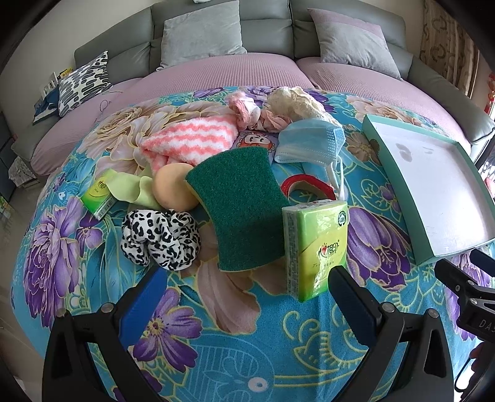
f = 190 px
If the face mask were pushed sideways until it fit snugly against the green sponge, which way would it travel in the photo, right or left?
=> Left
Looking from the bottom of the picture upward, is the green tissue pack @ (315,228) seen earlier than the face mask?
=> Yes
If the picture were mirrored horizontally, on which side of the green tissue pack would the green sponge show up, right or left?
=> Right
Were the two exactly the same model, which would appear bigger in this gripper's view, the face mask or the green tissue pack?
=> The green tissue pack
